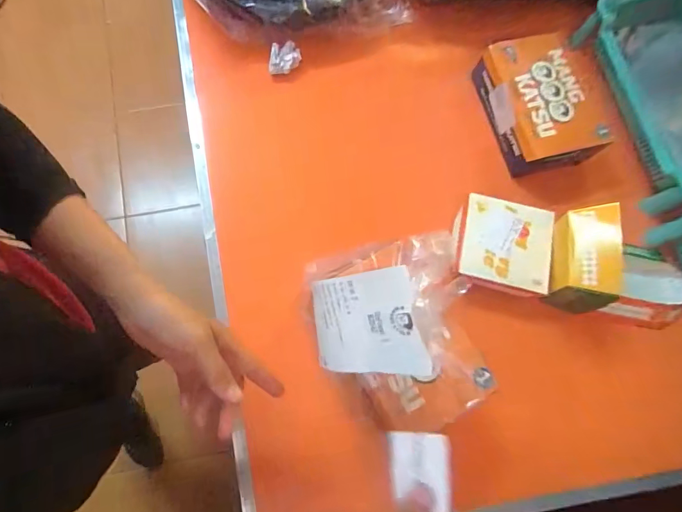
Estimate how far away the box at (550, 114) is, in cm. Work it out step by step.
Edge pixels: (521, 37), (563, 164)
Real size ~ 18.5 cm
Apparent size = sqrt((563 - 521)**2 + (164 - 37)**2) = 134 px
Focal length ~ 410 px
Depth = focal length * real size / apparent size = 410 * 18.5 / 134 = 56.6 cm
